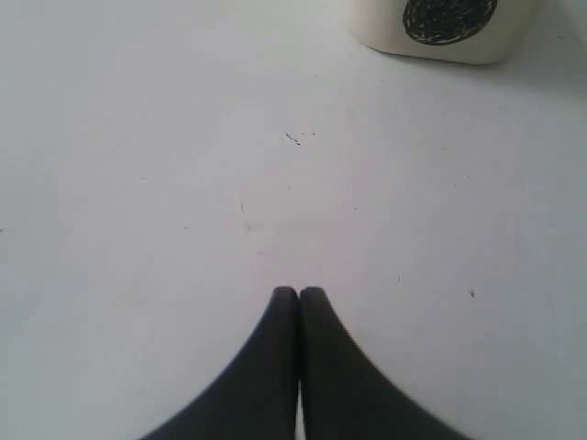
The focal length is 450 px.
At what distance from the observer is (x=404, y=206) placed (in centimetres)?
29.2

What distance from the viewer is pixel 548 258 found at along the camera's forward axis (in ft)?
0.923

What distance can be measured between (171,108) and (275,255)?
139mm

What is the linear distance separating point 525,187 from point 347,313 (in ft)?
0.556

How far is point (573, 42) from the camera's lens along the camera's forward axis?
45.3 centimetres

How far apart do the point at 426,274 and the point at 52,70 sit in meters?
0.294

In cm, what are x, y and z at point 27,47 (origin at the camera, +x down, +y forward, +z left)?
(-11.5, 34.3, 19.8)

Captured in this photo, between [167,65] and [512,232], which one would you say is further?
[167,65]

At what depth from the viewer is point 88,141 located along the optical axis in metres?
0.291

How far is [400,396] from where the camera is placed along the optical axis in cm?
7.1

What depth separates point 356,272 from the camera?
0.840ft

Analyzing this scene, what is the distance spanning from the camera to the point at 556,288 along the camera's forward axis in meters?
0.269

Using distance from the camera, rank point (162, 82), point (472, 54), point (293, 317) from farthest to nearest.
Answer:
point (472, 54)
point (162, 82)
point (293, 317)

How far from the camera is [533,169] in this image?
33.0 centimetres

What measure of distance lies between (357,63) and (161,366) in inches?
11.06

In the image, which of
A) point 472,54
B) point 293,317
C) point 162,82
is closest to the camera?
point 293,317

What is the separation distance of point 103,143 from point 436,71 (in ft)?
0.891

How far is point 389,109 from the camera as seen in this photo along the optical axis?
350 mm

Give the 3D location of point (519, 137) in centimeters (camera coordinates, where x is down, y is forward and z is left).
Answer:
(-4.7, 34.9, -17.5)

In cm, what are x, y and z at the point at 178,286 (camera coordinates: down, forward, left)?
(4.6, 23.7, 5.9)

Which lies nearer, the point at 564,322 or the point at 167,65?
the point at 564,322

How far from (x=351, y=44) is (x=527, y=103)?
0.508 ft

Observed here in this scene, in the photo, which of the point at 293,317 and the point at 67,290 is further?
the point at 67,290
